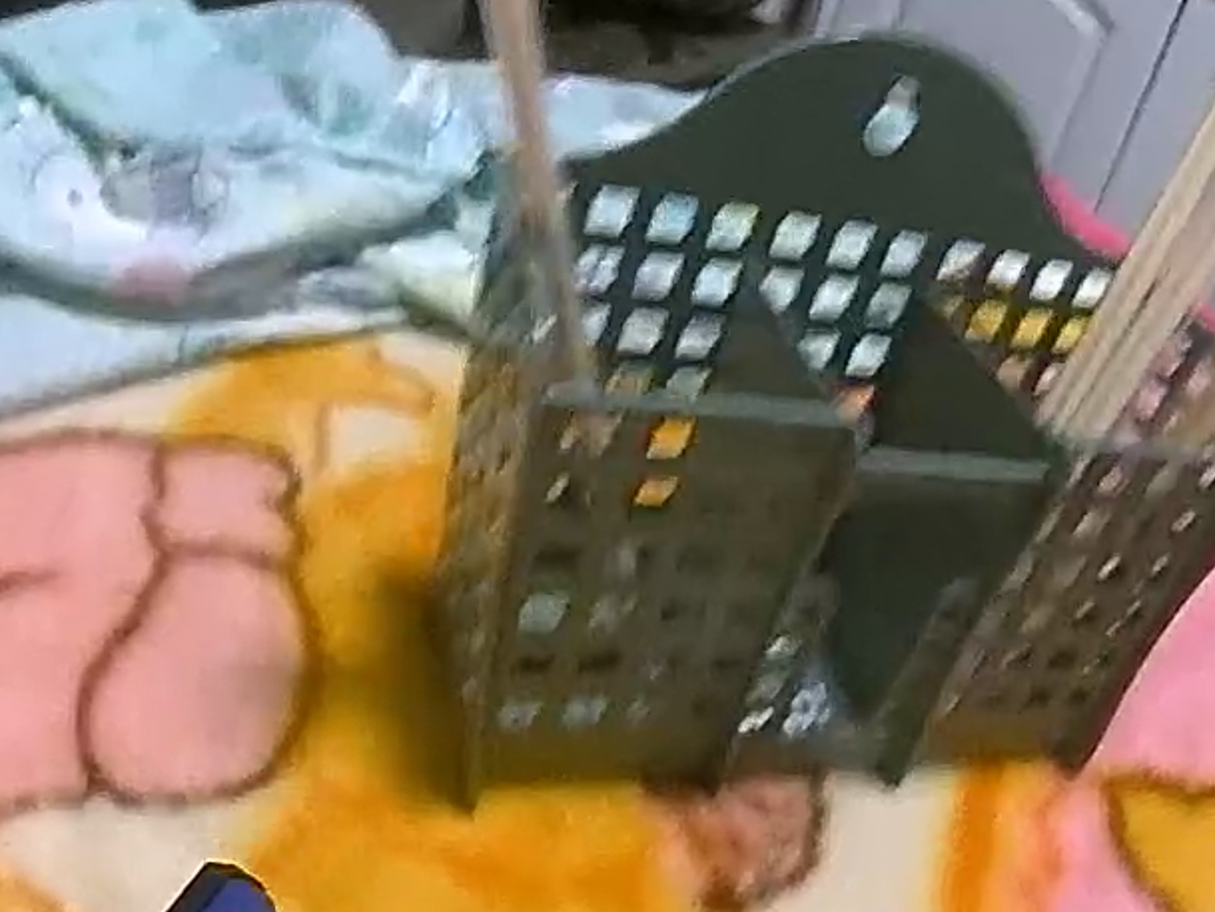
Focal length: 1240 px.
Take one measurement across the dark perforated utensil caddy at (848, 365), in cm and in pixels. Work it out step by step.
Actual span ≈ 17.1 cm
Endpoints: (833, 43), (867, 767)
Span in the image = sqrt((867 - 833)^2 + (767 - 43)^2) = 725 px
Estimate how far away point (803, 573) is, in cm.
24.7
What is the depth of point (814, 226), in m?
0.28
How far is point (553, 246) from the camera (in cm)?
21.4
